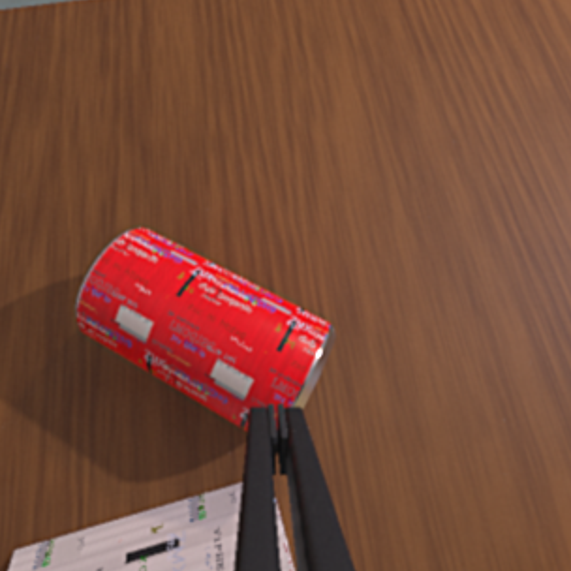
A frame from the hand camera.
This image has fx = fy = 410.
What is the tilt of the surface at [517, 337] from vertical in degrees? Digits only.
90
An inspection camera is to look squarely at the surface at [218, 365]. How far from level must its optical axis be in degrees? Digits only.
64
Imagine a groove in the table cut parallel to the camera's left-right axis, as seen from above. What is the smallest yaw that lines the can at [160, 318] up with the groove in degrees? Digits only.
27
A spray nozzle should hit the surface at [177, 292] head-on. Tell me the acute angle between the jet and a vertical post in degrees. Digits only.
10
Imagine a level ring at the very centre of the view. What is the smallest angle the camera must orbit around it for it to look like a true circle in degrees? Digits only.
18
